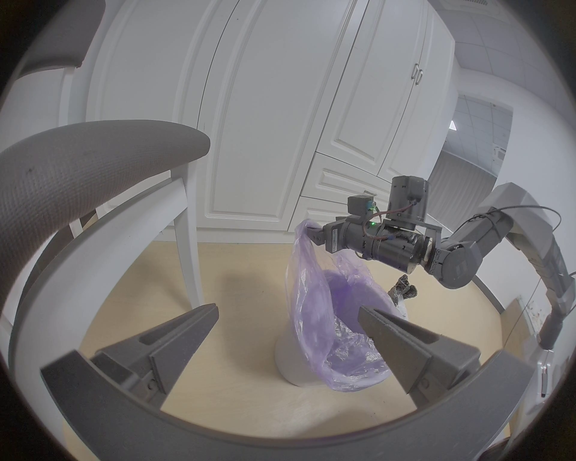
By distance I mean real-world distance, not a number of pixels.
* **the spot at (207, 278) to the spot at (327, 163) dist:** 61.2 centimetres
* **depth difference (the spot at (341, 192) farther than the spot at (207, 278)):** 20.3 centimetres
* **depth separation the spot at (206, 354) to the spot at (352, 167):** 32.9 centimetres
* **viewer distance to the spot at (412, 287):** 49.8 centimetres
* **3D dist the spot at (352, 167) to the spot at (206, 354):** 82.3 centimetres
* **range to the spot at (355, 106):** 46.1 centimetres
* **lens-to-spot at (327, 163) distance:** 56.9 centimetres
